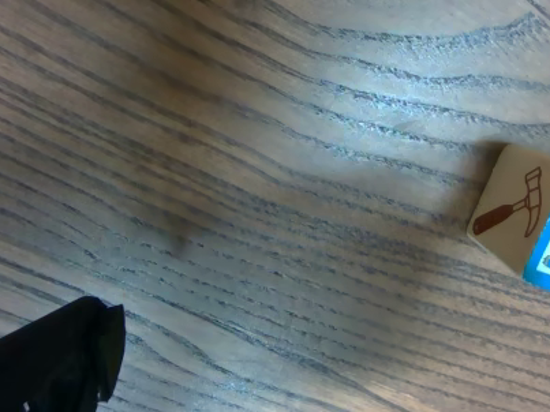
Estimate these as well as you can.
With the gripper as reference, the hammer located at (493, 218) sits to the right.
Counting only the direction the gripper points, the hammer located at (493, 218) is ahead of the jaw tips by 3.4 cm.
